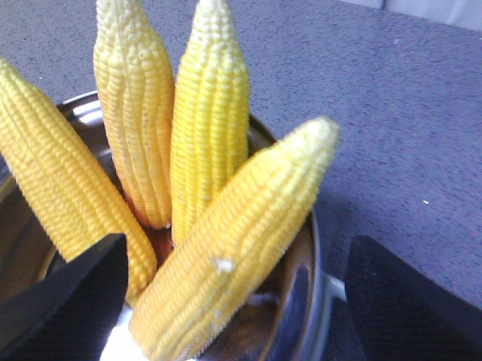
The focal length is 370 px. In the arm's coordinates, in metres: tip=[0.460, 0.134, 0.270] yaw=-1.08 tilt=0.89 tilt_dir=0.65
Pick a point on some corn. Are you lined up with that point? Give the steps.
Corn: pixel (236, 242)
Going straight down, the gripper lands at: (271, 306)
Error right in the picture ≈ -0.013 m
Error up in the picture ≈ 0.026 m
Picture right, in the arm's axes = (cos(yaw), sin(yaw)) = (cos(-1.08), sin(-1.08)) = (0.471, -0.882)
Picture up, in the arm's axes = (-sin(yaw), cos(yaw)) = (0.882, 0.471)
Move = error right * picture right + error up * picture up = -0.013 * (0.471, -0.882) + 0.026 * (0.882, 0.471) = (0.017, 0.024) m
Goal = tip + move = (0.460, 0.134) + (0.017, 0.024) = (0.477, 0.158) m
Length of the move = sqrt(0.017^2 + 0.024^2) = 0.029 m
Lined up (within 0.02 m)? 0.029 >= 0.02, so no
